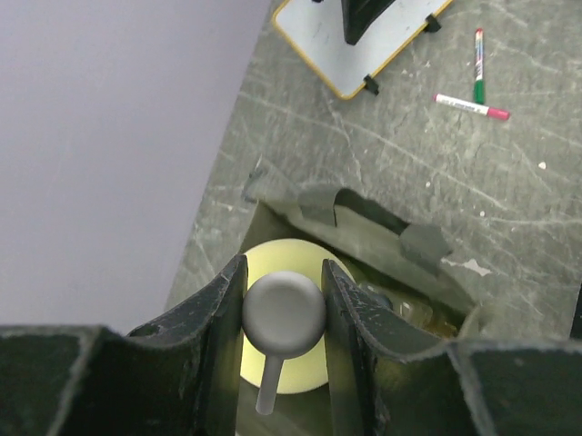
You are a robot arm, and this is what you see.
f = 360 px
Q1. Quick one: depth of the point at column 331, row 272?
1: 13 cm 2: 8 cm
A1. 1

Q2. Looking at this photo, what's the depth of the point at column 382, row 91?
1: 263 cm 2: 133 cm 3: 519 cm 4: 67 cm
A2. 4

Q3. Give the depth of the point at column 470, row 217 relative to the camera.
1: 113 cm 2: 236 cm 3: 54 cm
A3. 3

Q4. Is the point at column 245, row 228 further away from the camera than the point at column 566, row 49?
1: No 2: Yes
A4. 2

Q5. What's the distance from my viewpoint to the point at column 231, row 348?
1: 2 cm 2: 1 cm 3: 10 cm 4: 5 cm
A5. 3

Q6. What distance separates the point at column 547, row 252 from the camera?
1: 28 cm 2: 49 cm
A6. 2

